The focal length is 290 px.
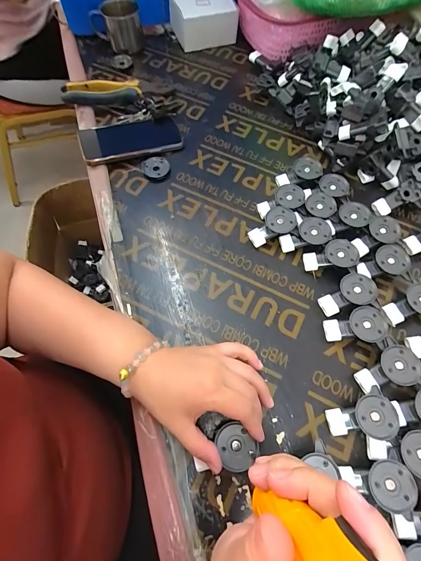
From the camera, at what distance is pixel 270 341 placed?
0.36 m

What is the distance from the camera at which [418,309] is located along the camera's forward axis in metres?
0.36

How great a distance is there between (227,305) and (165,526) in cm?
23.6

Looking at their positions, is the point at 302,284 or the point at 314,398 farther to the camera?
the point at 302,284

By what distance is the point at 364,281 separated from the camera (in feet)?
1.21

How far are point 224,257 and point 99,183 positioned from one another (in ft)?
0.74

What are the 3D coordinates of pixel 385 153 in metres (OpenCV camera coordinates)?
(0.255, -0.185, 0.424)

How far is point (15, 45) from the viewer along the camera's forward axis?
0.78 m

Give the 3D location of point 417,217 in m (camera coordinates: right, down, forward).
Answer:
(0.317, -0.097, 0.445)

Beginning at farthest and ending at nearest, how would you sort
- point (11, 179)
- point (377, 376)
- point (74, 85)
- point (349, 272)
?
point (11, 179), point (74, 85), point (349, 272), point (377, 376)

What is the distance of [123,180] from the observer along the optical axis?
0.47 meters

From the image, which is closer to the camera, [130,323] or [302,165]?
[130,323]

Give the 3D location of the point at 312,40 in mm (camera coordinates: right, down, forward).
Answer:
(195, -463, 559)

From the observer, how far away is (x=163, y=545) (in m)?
0.27

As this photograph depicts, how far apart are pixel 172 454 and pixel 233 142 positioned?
471 millimetres

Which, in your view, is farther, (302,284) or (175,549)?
(302,284)

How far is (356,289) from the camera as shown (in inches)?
14.39

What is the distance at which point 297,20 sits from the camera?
0.52m

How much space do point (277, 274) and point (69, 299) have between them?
26.5cm

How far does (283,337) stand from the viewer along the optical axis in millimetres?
364

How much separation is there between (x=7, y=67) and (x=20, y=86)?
4.8 centimetres

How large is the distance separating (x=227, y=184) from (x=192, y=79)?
0.26m

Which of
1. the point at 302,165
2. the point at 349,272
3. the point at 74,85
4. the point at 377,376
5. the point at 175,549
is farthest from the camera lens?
the point at 74,85
